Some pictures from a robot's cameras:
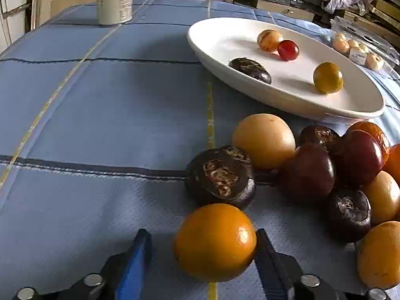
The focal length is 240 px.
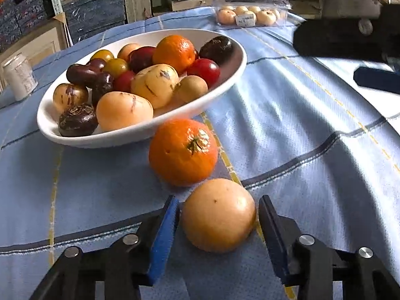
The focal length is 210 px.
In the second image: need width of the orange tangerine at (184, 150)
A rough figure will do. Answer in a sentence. That'd be about 4 cm.
